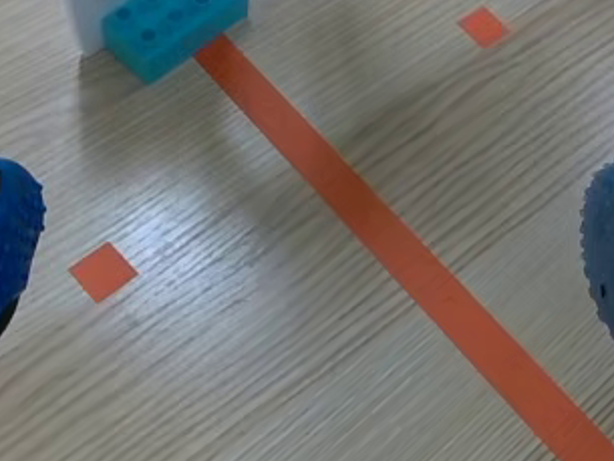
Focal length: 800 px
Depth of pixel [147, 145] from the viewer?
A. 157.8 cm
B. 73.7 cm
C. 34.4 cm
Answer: C
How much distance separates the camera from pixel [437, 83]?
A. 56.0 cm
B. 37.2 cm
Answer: B
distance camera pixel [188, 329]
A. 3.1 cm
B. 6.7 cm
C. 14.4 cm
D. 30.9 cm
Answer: D
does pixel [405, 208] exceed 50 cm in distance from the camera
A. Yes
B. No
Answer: B
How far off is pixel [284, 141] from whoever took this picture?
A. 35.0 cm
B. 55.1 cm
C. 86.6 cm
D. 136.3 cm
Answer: A
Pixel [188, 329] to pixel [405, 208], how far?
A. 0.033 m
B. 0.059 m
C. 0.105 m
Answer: C
